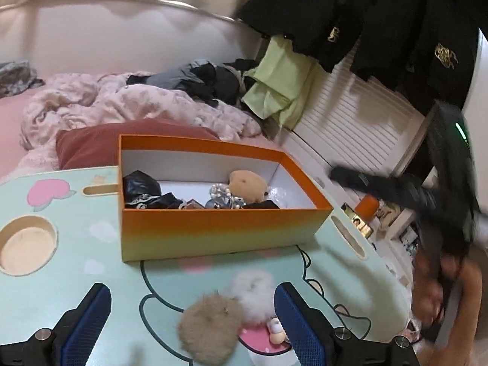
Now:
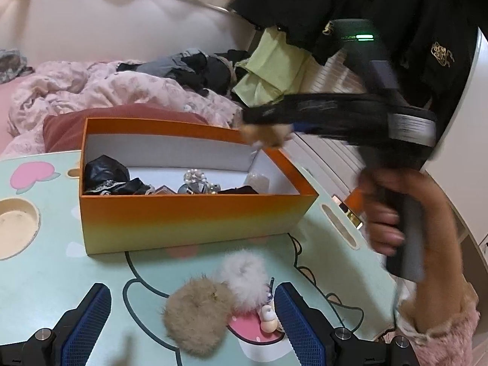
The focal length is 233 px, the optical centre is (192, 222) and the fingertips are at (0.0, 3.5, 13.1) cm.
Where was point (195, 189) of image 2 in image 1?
[221, 203]
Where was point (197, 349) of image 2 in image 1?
[210, 360]
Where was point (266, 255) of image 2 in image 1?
[276, 269]
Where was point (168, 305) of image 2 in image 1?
[182, 320]
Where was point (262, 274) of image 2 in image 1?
[271, 289]
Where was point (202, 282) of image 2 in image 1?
[214, 298]
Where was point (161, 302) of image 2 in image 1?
[176, 317]
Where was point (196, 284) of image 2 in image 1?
[209, 300]
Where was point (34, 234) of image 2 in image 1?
[52, 251]
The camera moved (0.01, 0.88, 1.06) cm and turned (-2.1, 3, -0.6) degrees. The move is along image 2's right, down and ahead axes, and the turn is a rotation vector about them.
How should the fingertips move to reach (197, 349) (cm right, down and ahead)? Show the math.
In image 1: (210, 360)
Lens distortion: too large to triangulate
Estimated depth ≈ 13.9 cm
Right of the camera ≈ 0.4 cm
Down from the camera ≈ 8.4 cm
Offset = (right, down, depth) - fingertips = (0.4, 8.4, 13.9) - (0.0, 3.5, 13.1) = (0.4, 4.9, 0.8) cm
If I closed now, would that point be between the fingertips? no
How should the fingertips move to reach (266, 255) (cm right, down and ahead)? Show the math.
In image 1: (276, 269)
Lens distortion: small
With the camera's turn undone = (276, 269) rotated by (2.1, -3, 0.6) degrees = (262, 260)
Disparity in y = 260 - 255 = 5 px, too small to triangulate
Estimated depth ≈ 24.3 cm
Right of the camera ≈ 8.1 cm
Down from the camera ≈ 3.6 cm
Offset = (right, down, depth) - fingertips = (8.1, 3.6, 24.3) - (0.0, 3.5, 13.1) = (8.1, 0.1, 11.2) cm
If I closed now, would that point be between the fingertips? no
